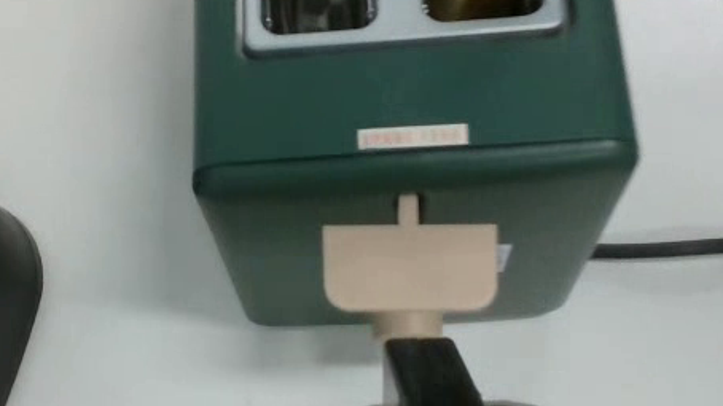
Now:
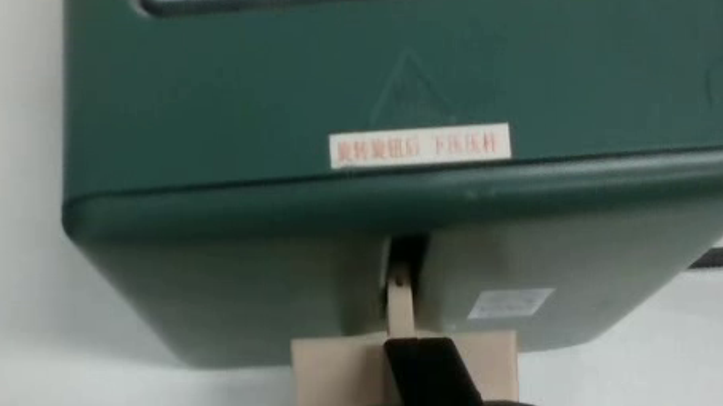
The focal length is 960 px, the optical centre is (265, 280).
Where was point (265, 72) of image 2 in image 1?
[319, 93]
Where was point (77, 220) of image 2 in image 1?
[202, 182]
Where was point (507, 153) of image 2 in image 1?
[466, 141]
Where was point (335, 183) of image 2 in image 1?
[362, 159]
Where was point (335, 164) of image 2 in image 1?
[361, 147]
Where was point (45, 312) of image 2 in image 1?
[147, 287]
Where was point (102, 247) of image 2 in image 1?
[216, 199]
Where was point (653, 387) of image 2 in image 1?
[606, 345]
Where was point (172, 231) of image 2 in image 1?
[260, 188]
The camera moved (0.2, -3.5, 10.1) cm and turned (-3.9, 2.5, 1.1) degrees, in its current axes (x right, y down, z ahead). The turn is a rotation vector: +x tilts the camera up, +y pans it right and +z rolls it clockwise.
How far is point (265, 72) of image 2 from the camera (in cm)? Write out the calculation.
Same point in image 1: (319, 93)
Lens distortion: small
Without the rotation = (319, 93) rotated by (3.9, -2.5, -1.1) degrees = (273, 24)
Parallax in y = 24 - 72 = -48 px
Pixels from centre = 24 - 280 = -256 px
Depth = (focal length * move down - pixels from centre * move ahead) / parallax = (960 * (-3.5) - (-256) * 10.1) / (-48) = (-3360 - (-2585.6)) / (-48) = -774.4 / (-48) = 16.1 cm
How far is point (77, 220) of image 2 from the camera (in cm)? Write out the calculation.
Same point in image 1: (202, 182)
Lens distortion: small
Without the rotation = (202, 182) rotated by (3.9, -2.5, -1.1) degrees = (156, 117)
Parallax in y = 117 - 220 = -103 px
Pixels from centre = 117 - 280 = -163 px
Depth = (focal length * move down - pixels from centre * move ahead) / parallax = (960 * (-3.5) - (-163) * 10.1) / (-103) = (-3360 - (-1646.3)) / (-103) = -1713.7 / (-103) = 16.6 cm
